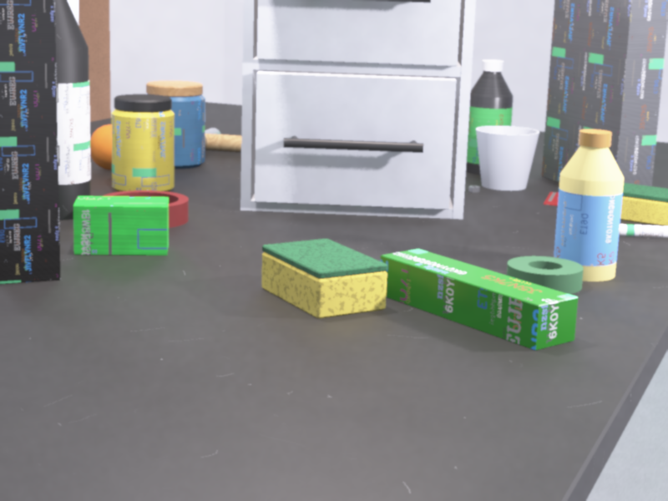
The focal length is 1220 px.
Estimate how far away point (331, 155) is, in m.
1.396
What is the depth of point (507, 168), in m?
1.592
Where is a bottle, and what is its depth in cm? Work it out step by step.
Pixel: (590, 207)
Endpoints: (583, 280), (595, 130)
Size in pixels = sqrt((595 - 583)**2 + (280 - 130)**2) = 150 px
Physical size ~ 14.3 cm
Distance = focal length * physical size / size in pixels = 1220 * 14.3 / 150 = 116.3 cm
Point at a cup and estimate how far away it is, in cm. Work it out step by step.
Pixel: (505, 156)
Endpoints: (479, 158), (532, 158)
Size in pixels = 532 - 479 = 53 px
Physical size ~ 6.9 cm
Distance = focal length * physical size / size in pixels = 1220 * 6.9 / 53 = 158.8 cm
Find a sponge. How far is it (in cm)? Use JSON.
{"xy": [324, 277], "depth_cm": 100.4}
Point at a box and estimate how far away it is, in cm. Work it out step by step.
Pixel: (121, 225)
Endpoints: (73, 225), (168, 225)
Size in pixels = 168 - 73 = 95 px
Physical size ~ 9.1 cm
Distance = focal length * physical size / size in pixels = 1220 * 9.1 / 95 = 116.9 cm
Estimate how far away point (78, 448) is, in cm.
73.5
